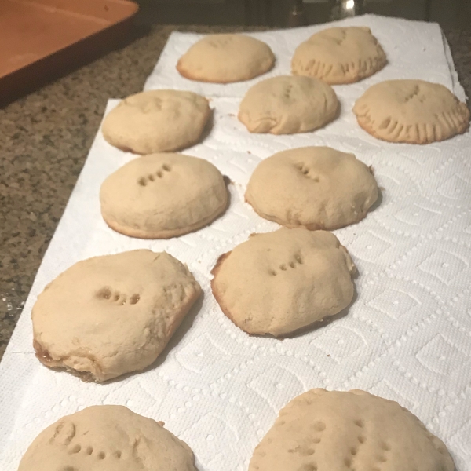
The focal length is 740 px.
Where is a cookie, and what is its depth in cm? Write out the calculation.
Pixel: (111, 314)
Edge pixels: (34, 348), (191, 276)
Size in the image = √((191 − 34)² + (348 − 276)²) = 173 px
Real size ≈ 7.6 cm
Distance from the camera = focal length × real size / size in the image = 740 × 7.6 / 173 = 32.5 cm
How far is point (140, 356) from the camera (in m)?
0.317
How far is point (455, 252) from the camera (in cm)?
35.7
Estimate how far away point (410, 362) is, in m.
0.320
